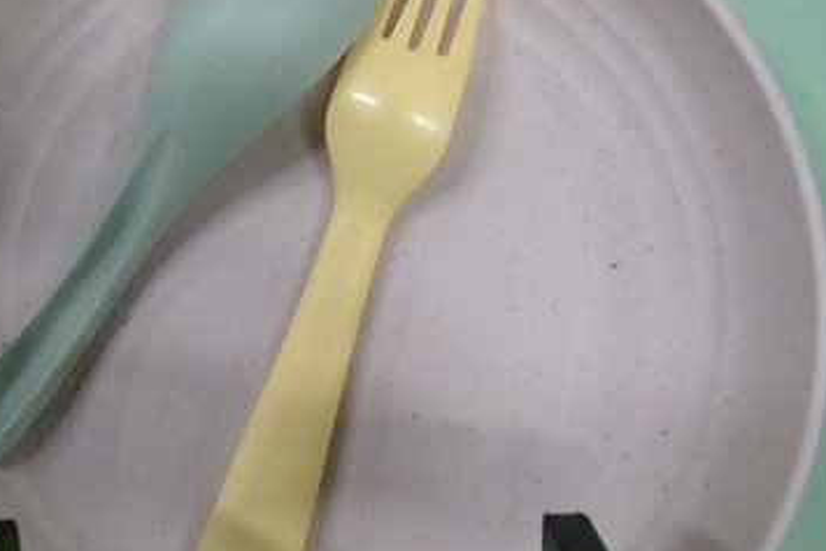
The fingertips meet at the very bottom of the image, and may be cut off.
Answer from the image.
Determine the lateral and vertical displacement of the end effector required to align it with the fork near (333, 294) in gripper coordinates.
right: 0.9 centimeters, then up: 3.8 centimeters
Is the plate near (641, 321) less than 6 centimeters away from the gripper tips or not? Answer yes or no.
no
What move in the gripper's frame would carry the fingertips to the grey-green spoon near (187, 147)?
left: 2.0 centimeters, then up: 6.9 centimeters, then forward: 2.7 centimeters
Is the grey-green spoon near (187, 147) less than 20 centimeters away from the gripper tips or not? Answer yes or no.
yes
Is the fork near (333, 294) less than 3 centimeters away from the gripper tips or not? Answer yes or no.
no
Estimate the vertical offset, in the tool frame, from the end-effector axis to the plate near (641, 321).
up: 3.3 centimeters
